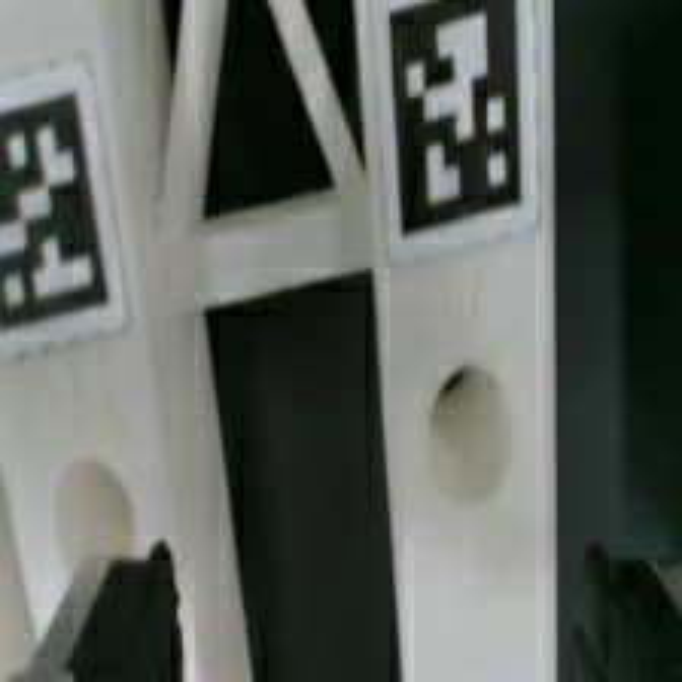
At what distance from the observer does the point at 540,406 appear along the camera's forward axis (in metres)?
0.087

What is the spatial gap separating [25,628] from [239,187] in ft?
0.221

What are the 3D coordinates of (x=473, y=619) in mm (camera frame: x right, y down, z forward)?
(25, 31, 95)

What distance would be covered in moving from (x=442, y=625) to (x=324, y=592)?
0.040 meters

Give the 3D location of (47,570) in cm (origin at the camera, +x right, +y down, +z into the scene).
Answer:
(-5.7, 2.5, 9.2)

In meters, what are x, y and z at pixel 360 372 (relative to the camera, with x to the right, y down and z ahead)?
(0.004, 0.005, 0.116)

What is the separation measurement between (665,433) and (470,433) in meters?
0.055

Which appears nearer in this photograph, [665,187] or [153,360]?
[153,360]

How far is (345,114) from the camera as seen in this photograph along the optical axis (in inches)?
4.13

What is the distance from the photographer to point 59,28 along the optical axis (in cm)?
7.6

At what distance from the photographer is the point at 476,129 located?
0.258ft

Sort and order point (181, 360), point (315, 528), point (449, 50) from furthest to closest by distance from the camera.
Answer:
point (315, 528) > point (181, 360) > point (449, 50)

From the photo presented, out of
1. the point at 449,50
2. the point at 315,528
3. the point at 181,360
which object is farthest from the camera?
the point at 315,528

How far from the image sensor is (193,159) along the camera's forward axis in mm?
89

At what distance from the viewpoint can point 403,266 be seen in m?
0.083

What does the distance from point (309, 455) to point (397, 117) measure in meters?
0.058

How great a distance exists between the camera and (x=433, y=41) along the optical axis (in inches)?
3.01

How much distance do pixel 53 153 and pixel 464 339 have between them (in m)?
0.071

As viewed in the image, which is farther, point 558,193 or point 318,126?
point 558,193

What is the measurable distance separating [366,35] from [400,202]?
0.63 inches

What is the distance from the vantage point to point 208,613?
0.346ft

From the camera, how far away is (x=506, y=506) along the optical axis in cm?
9.1

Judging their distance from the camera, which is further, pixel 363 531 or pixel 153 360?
pixel 363 531
